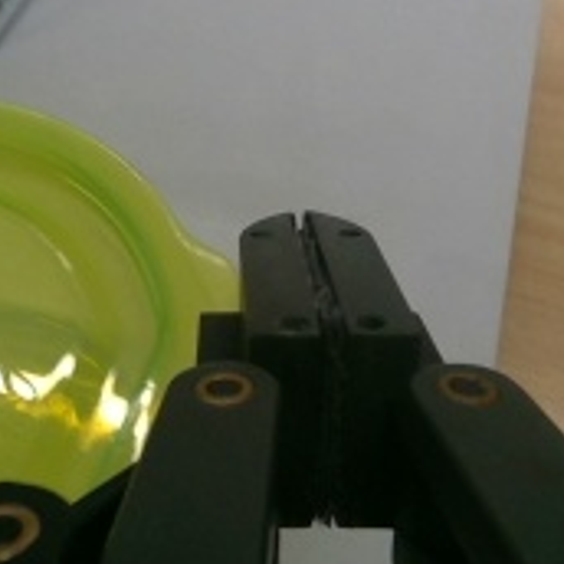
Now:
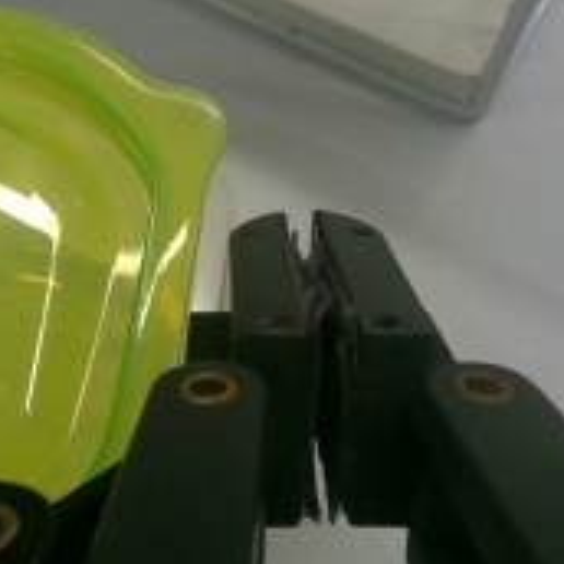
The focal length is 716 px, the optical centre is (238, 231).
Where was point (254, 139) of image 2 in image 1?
out of view
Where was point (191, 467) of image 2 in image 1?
on the gripper
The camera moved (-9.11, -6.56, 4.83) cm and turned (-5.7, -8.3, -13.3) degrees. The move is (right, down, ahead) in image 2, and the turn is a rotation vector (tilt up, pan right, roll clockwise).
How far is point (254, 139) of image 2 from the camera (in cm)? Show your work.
Match in image 1: out of view, so can't triangulate
Depth by eye: about 18.5 cm
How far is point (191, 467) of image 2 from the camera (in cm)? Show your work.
Match in image 1: it moves with the camera, so can't triangulate
Depth by eye: about 6.0 cm
